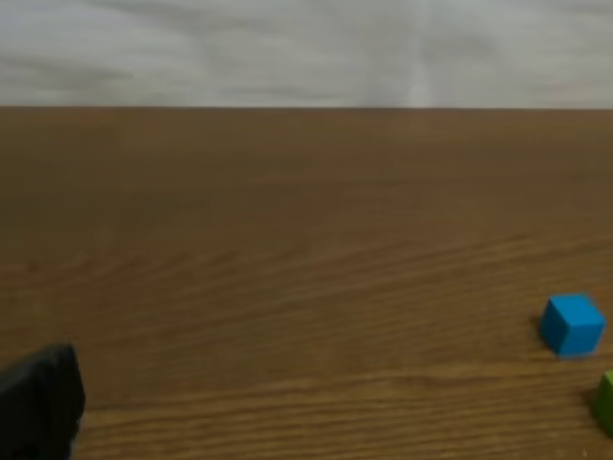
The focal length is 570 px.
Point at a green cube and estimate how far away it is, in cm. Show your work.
Position in the image: (603, 410)
Opposite edges: (609, 372), (609, 434)
Size in the image = 434 − 372 = 62 px
True size ≈ 3.3 cm
Depth = focal length × true size / size in the image = 570 × 3.3 / 62 = 30.3 cm
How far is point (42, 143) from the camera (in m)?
0.516
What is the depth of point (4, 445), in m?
0.081
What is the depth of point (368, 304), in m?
0.378
